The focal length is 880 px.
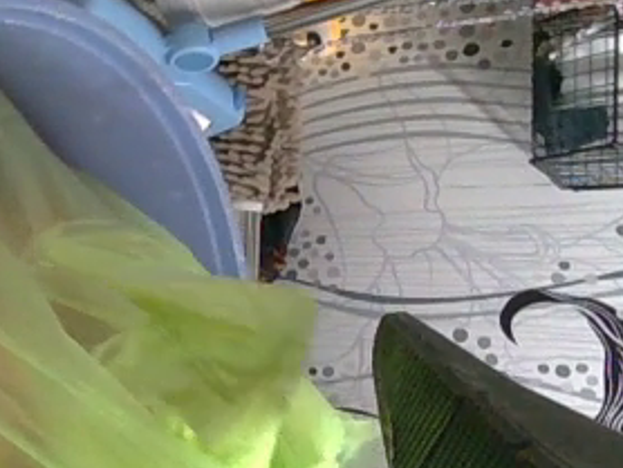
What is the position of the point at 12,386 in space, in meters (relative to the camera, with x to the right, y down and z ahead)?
(-0.063, 0.032, 0.177)

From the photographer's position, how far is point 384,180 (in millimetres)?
967

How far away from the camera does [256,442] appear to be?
0.169 metres

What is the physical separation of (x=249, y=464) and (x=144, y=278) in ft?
0.179

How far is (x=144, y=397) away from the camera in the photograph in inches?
6.84

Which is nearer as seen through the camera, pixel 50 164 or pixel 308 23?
pixel 50 164

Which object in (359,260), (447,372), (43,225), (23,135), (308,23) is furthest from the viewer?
(359,260)

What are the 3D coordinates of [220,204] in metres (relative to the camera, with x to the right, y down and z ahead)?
(-0.038, -0.012, 0.354)

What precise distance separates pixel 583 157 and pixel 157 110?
1.906 feet

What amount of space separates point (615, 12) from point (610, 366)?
32.4cm

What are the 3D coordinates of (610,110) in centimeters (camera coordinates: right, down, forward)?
(23.5, -9.9, 73.6)

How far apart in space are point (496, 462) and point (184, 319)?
0.103 m

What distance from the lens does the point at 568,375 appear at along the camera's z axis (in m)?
0.856

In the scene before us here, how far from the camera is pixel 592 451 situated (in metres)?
0.093

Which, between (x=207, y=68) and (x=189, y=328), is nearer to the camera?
(x=189, y=328)

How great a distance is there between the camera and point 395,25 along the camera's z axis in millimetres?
990

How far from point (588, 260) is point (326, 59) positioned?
36.7 cm

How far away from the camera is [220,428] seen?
0.169 metres

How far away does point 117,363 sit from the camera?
181 millimetres

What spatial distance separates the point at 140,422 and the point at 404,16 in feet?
2.866

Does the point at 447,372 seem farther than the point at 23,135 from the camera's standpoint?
No

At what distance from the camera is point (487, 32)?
0.942 meters

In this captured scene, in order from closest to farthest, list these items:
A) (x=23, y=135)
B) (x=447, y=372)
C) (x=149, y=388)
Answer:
(x=447, y=372) → (x=149, y=388) → (x=23, y=135)
